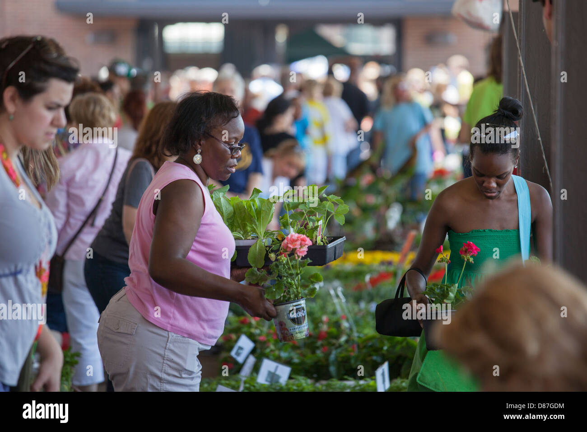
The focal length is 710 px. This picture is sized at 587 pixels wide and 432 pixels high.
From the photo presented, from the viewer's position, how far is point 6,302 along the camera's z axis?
6.31 ft

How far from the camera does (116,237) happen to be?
346 centimetres

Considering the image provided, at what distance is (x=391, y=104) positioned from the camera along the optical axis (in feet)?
31.4

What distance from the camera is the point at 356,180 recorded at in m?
9.13

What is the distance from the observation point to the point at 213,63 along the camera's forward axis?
17891mm

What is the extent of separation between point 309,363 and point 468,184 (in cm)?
212

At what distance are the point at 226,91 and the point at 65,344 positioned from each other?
319 cm

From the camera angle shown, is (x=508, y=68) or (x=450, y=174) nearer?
(x=508, y=68)

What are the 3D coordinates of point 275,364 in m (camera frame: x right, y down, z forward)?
(-0.10, 0.82, 3.92)

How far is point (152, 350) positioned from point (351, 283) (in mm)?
4523

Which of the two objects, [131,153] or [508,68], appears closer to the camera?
[508,68]

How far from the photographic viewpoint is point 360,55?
17.7 metres

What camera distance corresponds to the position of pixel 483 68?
17.0m

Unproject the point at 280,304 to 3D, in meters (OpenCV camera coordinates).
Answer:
(-0.04, 0.29, 2.34)

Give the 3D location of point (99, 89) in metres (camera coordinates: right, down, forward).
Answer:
(-1.27, -0.83, 4.63)

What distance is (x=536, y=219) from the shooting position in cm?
259

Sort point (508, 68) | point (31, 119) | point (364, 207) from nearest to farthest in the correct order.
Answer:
point (31, 119), point (508, 68), point (364, 207)

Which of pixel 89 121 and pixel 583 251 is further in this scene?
pixel 89 121

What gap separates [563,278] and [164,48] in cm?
1712

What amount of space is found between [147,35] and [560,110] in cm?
1594

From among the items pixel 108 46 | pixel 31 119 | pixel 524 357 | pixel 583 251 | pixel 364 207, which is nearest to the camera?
pixel 524 357

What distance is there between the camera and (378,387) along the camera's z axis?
3.42m

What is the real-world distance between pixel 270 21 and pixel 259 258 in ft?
50.9
